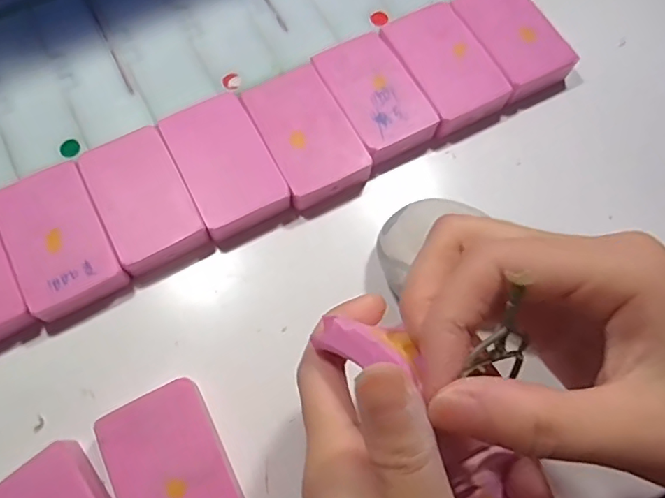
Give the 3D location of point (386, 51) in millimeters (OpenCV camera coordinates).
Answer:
(29, -109, 288)

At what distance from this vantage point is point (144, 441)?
0.212m

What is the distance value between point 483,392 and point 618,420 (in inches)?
1.23

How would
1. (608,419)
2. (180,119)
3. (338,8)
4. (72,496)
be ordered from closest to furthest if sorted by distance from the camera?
1. (608,419)
2. (72,496)
3. (180,119)
4. (338,8)

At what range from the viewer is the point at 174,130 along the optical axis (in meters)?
0.263

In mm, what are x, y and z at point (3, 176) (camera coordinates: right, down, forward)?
(-172, -38, 259)

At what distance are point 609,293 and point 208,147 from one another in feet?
0.625

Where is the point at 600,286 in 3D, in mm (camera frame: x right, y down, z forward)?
(70, 10, 143)

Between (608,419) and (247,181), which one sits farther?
(247,181)

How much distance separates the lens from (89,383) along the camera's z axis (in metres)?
0.237

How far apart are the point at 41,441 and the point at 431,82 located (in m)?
0.260

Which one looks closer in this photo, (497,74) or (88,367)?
(88,367)

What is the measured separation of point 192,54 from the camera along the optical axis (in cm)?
29.2

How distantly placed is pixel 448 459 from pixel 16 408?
0.632 feet

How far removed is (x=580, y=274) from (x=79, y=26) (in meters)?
0.296

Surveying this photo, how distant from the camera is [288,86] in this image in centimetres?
27.6

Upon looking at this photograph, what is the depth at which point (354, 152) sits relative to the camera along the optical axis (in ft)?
0.873

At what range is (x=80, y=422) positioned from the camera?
23.0 centimetres

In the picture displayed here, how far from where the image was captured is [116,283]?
0.793ft

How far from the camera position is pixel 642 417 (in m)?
0.134

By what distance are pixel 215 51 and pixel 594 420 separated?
25.9 cm

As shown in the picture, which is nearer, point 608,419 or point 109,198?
point 608,419

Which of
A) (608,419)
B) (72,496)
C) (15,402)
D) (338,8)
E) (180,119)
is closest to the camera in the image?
(608,419)
